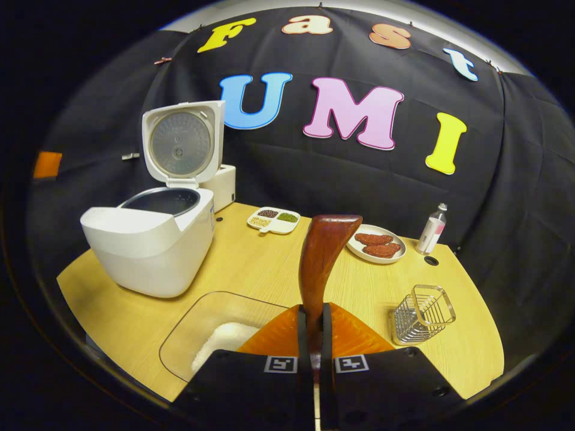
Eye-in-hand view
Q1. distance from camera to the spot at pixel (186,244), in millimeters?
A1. I'd estimate 289 mm.

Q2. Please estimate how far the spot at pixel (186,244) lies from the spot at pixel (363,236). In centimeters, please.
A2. Around 48.8 cm.

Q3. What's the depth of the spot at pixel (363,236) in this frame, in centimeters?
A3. That's 55.5 cm.

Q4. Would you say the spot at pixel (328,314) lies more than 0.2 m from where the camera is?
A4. No

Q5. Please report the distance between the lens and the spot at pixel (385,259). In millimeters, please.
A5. I'd say 441 mm.

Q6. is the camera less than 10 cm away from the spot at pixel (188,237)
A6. No

